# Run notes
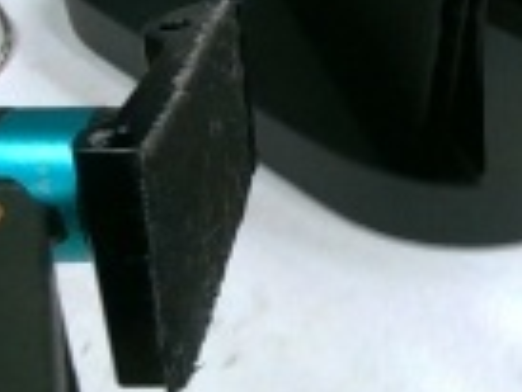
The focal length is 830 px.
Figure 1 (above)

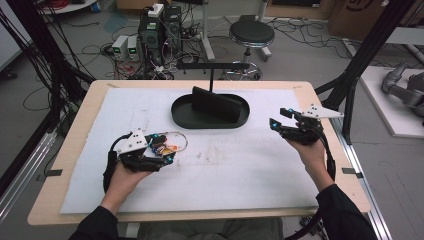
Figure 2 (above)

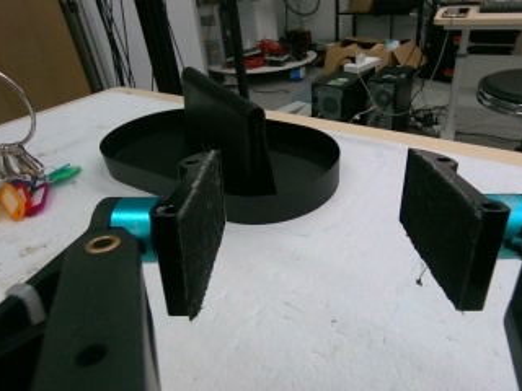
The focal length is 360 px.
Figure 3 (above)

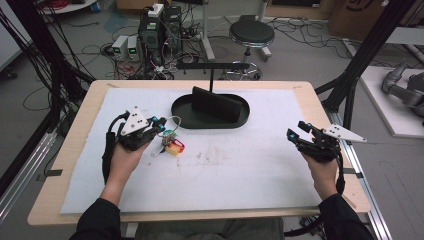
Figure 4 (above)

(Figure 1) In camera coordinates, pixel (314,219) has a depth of 29.4 centimetres.
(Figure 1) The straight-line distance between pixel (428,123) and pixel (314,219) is 5.5 centimetres.
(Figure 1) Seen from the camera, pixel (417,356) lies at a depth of 25.0 centimetres.
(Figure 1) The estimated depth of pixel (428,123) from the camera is 26.6 centimetres.
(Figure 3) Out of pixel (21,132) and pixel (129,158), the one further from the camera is pixel (21,132).
